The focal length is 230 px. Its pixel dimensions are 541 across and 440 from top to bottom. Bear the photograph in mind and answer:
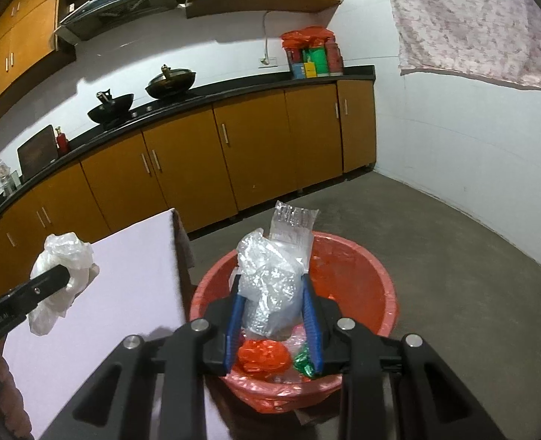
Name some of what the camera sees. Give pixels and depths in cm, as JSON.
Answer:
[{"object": "red bin", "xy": [349, 277], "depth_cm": 36.6}, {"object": "concrete floor", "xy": [461, 262], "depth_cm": 78.1}, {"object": "green wrapper", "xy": [304, 363], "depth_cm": 28.0}, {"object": "orange wrapper", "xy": [261, 357], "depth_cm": 26.0}]

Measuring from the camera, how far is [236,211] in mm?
1371

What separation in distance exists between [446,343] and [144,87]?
215.5 cm

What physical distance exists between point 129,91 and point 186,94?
0.504m

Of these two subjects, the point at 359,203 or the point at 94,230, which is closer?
the point at 94,230

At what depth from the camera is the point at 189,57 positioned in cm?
128.4

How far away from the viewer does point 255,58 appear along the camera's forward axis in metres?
1.472

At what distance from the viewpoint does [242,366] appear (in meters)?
0.262

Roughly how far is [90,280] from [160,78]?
3.799 ft

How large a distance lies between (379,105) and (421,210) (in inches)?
32.51

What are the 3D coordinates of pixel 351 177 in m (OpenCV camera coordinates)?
(0.633, -0.332, 1.685)

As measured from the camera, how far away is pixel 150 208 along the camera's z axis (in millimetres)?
1130

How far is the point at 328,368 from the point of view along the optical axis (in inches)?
2.33

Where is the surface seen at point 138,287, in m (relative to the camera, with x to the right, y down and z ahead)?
(-0.224, 0.112, 0.329)

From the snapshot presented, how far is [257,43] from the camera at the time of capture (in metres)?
1.413

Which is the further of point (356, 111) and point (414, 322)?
point (356, 111)

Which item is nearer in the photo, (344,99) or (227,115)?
(227,115)

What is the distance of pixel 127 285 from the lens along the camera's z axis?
0.339 m
